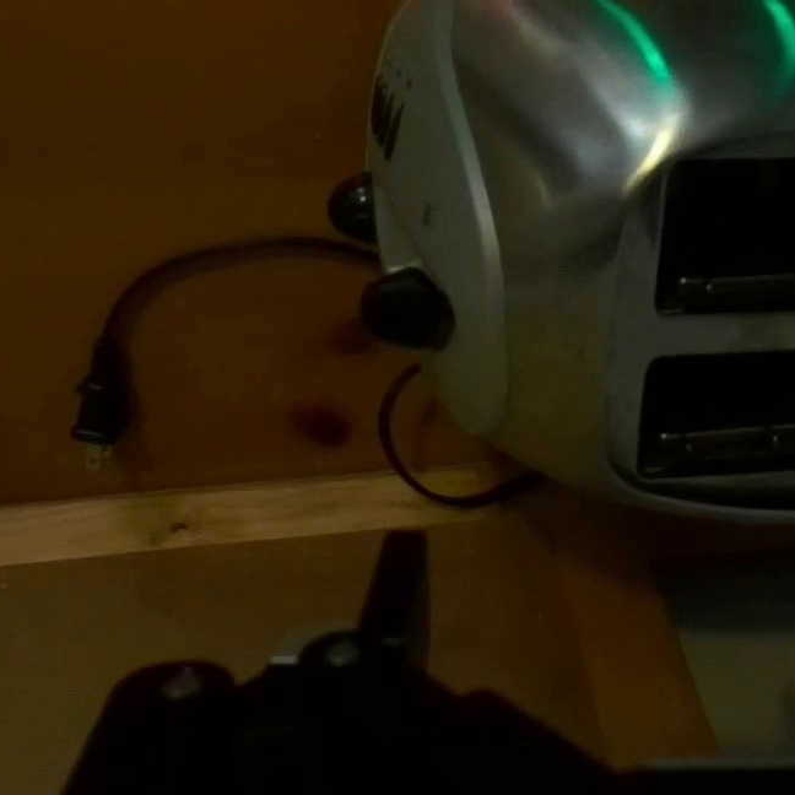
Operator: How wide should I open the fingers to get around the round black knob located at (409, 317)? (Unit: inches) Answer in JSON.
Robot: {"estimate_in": 1.0}
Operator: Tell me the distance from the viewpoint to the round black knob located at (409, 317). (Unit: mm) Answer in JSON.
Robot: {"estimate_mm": 243}
